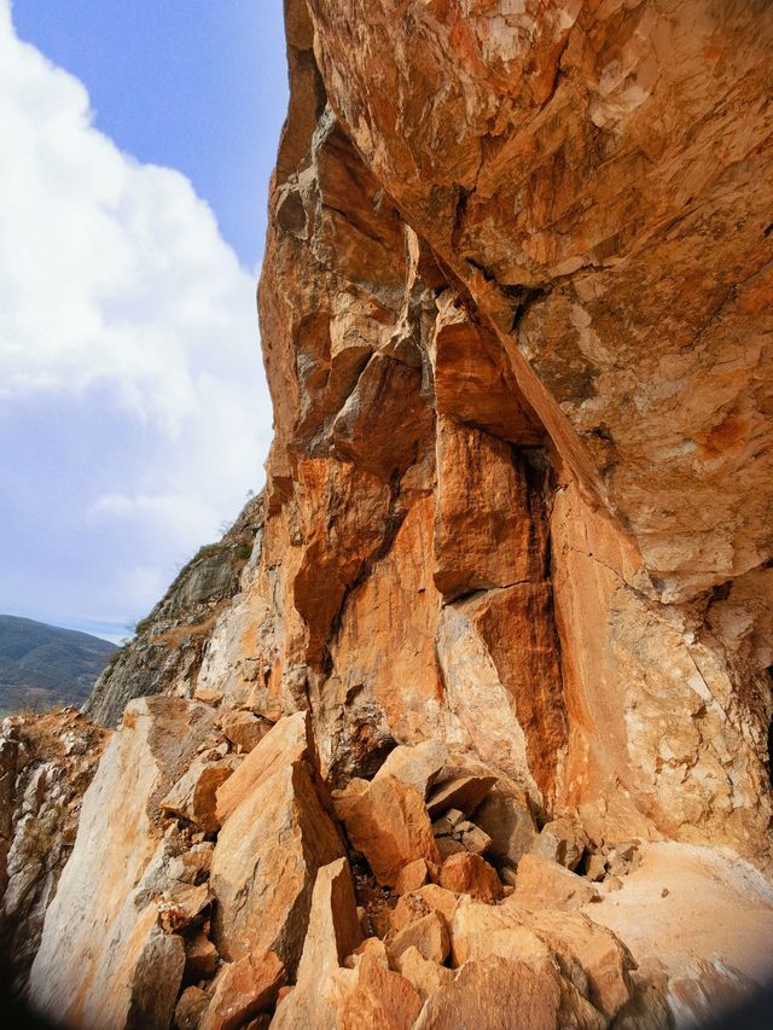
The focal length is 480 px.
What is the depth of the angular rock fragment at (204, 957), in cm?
319.9
